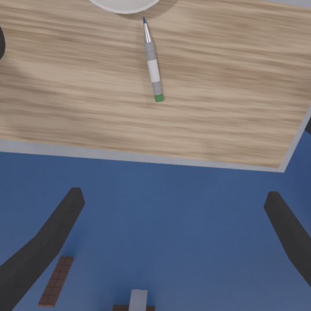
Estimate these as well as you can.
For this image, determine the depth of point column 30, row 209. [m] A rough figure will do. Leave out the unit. 1.57
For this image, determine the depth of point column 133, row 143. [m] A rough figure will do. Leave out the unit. 0.41
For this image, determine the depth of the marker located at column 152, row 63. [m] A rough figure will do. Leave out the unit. 0.31
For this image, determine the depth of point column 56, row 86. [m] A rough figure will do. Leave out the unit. 0.36
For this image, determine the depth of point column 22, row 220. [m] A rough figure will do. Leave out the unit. 1.63
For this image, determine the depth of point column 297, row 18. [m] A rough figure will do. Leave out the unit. 0.28
